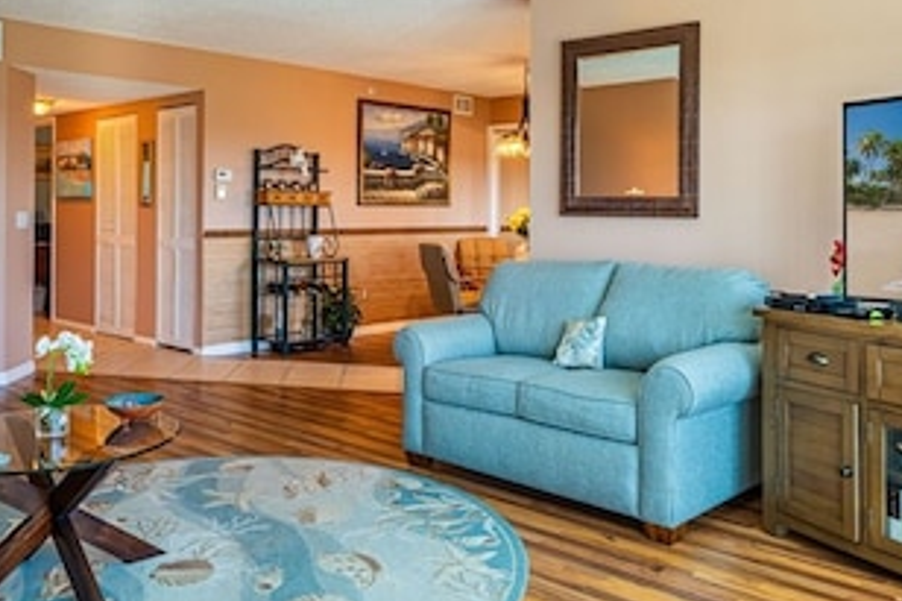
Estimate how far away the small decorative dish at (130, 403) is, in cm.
301.7
